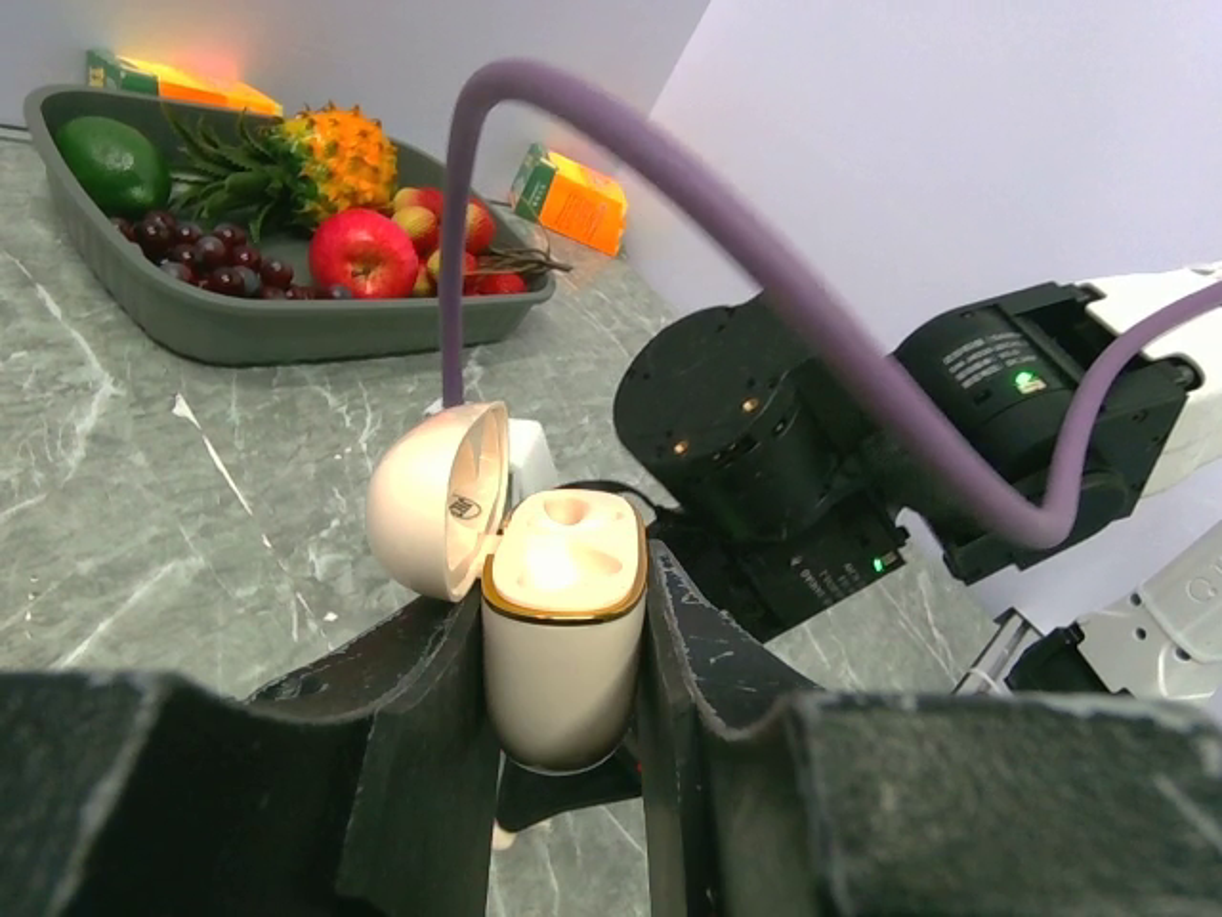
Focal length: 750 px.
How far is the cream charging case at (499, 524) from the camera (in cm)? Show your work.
True size ≈ 5.1 cm
Endpoints: (429, 419), (629, 718)
Size in pixels = √((629 − 429)² + (718 − 419)²) = 360 px
Depth = focal length × true size ÷ size in pixels = 750 × 5.1 ÷ 360 = 10.6 cm
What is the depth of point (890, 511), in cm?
25.0
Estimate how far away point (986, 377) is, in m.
0.24
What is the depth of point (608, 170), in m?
0.98
